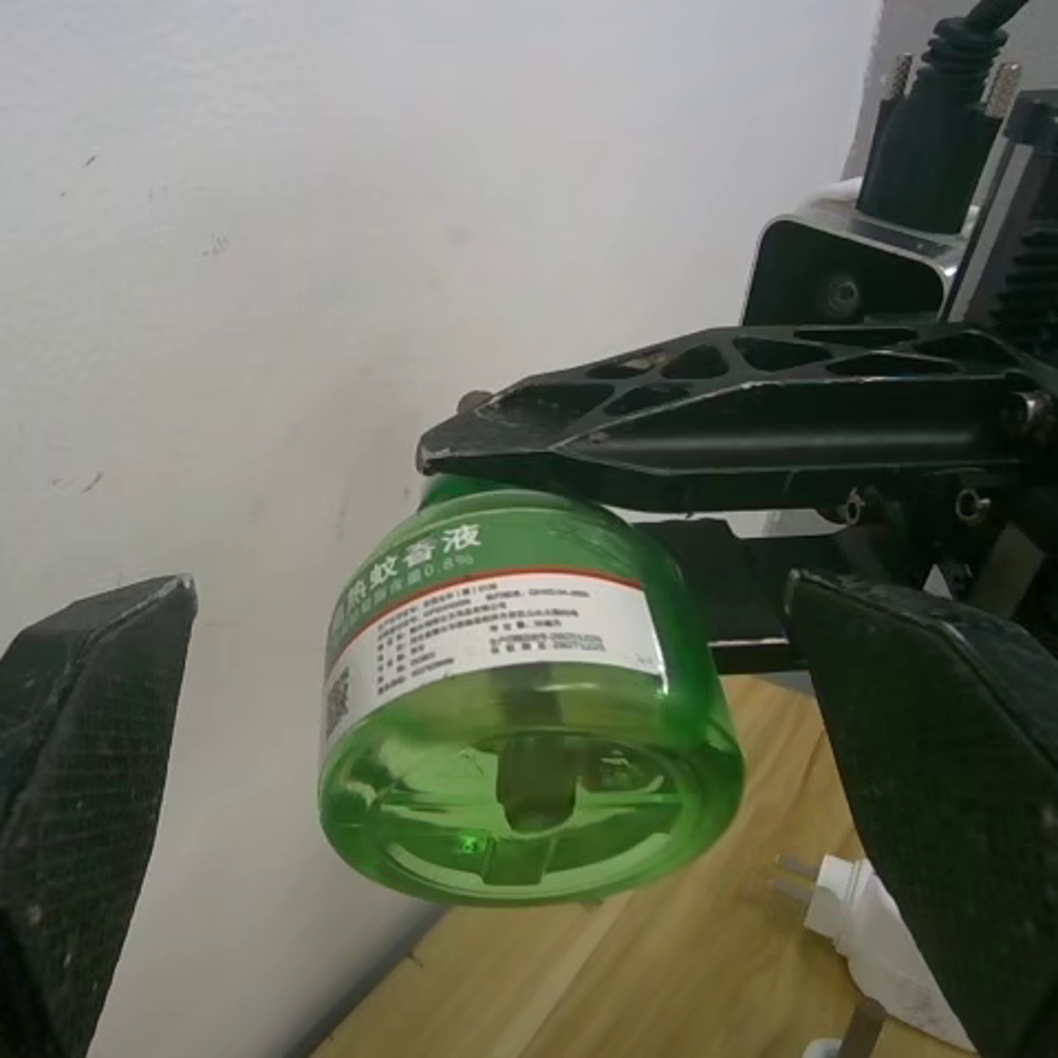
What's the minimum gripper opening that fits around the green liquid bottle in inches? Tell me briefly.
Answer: 1.7 inches or so.
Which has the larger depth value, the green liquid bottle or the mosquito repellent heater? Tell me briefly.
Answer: The more distant is the mosquito repellent heater.
